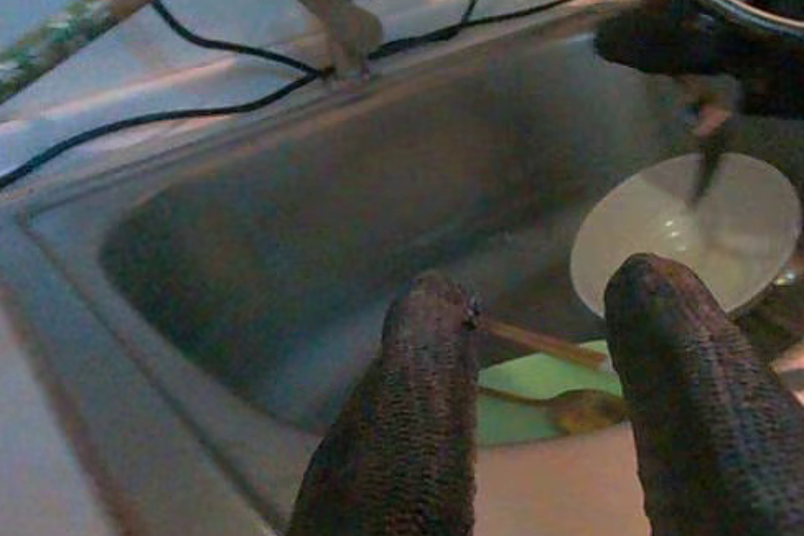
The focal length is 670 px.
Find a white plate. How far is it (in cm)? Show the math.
Pixel: (738, 239)
Endpoints: (578, 237), (800, 231)
Span in pixels = √((800 - 578)² + (237 - 231)²) = 222 px
True span ≈ 15.7 cm
Depth = focal length × true span / span in pixels = 670 × 15.7 / 222 = 47.4 cm
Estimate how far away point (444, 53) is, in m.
0.57
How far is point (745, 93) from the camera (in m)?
0.21
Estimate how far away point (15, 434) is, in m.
0.18
